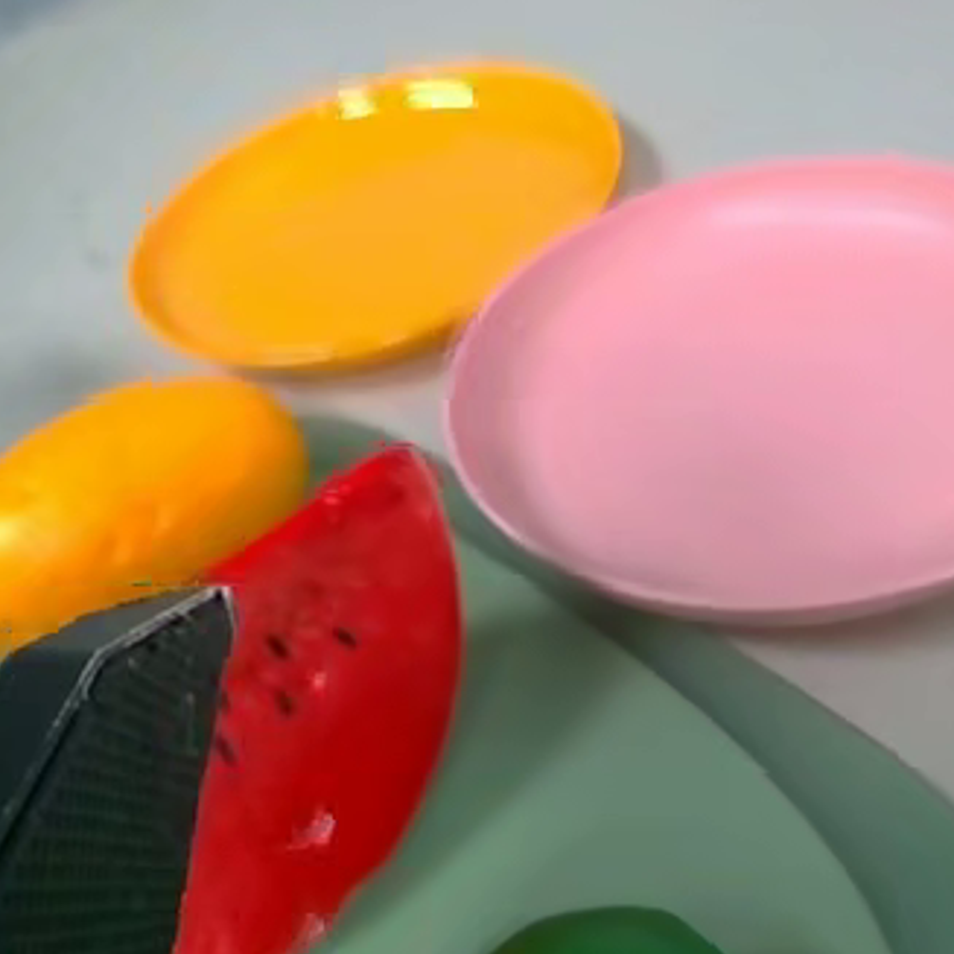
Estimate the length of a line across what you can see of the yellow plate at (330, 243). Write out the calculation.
True span ~ 18.9 cm
Opposite edges: (159, 329), (605, 106)
Span in the image = sqrt((605 - 159)**2 + (329 - 106)**2) = 499 px
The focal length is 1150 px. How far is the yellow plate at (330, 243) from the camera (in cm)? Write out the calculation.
Depth = focal length * true span / span in the image = 1150 * 18.9 / 499 = 43.6 cm
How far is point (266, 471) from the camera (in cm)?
31.5
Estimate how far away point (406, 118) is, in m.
0.494
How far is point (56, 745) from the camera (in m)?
0.068
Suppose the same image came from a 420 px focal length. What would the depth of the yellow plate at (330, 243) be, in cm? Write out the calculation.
Depth = focal length * true span / span in the image = 420 * 18.9 / 499 = 15.9 cm
